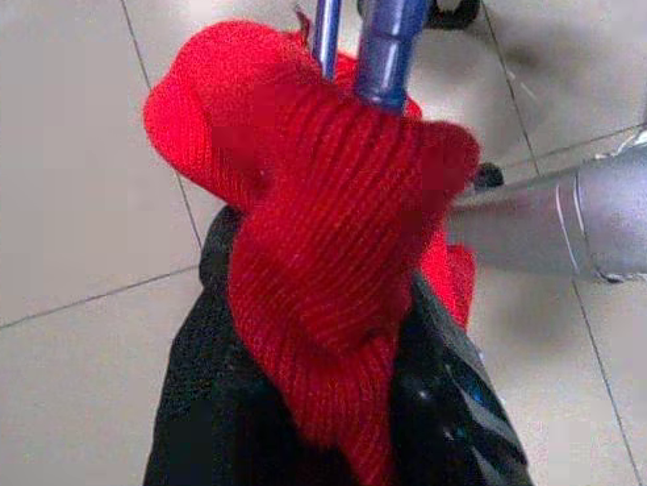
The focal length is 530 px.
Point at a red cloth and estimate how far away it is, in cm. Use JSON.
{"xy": [342, 186], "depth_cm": 5.3}
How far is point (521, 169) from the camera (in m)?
0.775
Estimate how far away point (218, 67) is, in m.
0.076
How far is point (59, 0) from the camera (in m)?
0.874
